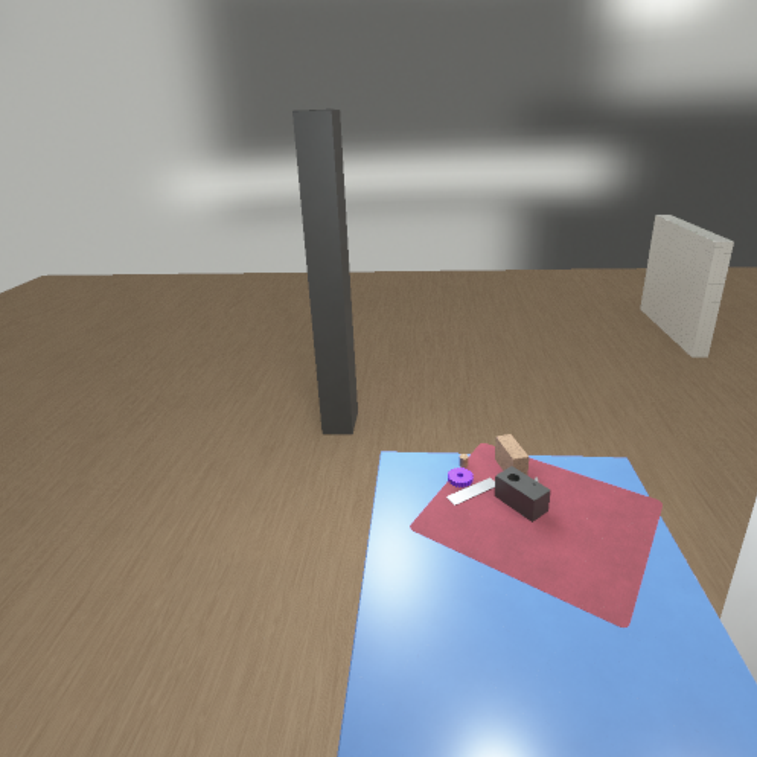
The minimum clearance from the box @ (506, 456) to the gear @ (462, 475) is 67 millimeters.
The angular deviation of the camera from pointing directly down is 62°.
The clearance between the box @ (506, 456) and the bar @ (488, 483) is 27 millimeters.
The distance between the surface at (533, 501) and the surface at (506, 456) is 133 millimeters.
